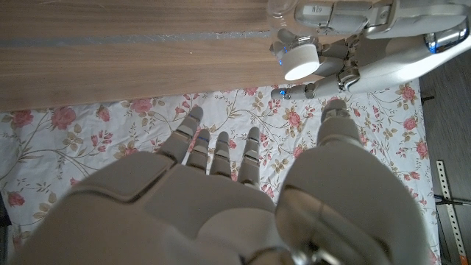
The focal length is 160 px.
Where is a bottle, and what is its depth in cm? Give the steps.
Location: (295, 39)
Endpoints: (272, 41), (317, 36)
Size in the image = sqrt((317 - 272)^2 + (41 - 36)^2) = 45 px
True size: about 4.8 cm
Depth = focal length * true size / size in the image = 160 * 4.8 / 45 = 17.1 cm
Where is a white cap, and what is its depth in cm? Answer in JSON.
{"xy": [299, 65], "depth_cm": 17.2}
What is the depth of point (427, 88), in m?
1.421
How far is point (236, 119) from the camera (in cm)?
59.1
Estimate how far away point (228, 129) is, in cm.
58.1
